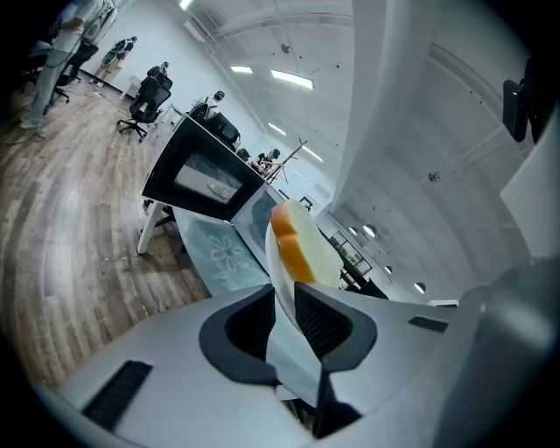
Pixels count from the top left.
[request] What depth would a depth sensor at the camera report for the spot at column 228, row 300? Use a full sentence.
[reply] In camera coordinates, the spot at column 228, row 300 has a depth of 7.3 centimetres.
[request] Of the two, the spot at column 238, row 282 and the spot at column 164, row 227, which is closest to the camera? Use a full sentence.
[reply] Looking at the spot at column 238, row 282 and the spot at column 164, row 227, the camera sits closer to the spot at column 238, row 282.
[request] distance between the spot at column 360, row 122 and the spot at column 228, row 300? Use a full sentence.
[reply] From the spot at column 360, row 122 to the spot at column 228, row 300 it is 178.8 centimetres.
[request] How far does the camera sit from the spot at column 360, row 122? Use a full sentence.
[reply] The camera depth at the spot at column 360, row 122 is 113.3 centimetres.
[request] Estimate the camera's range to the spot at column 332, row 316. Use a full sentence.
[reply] The spot at column 332, row 316 lies at roughly 6.5 centimetres from the camera.
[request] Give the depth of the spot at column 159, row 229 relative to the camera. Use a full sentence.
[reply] From the viewpoint of this photo, the spot at column 159, row 229 is 100.2 centimetres away.
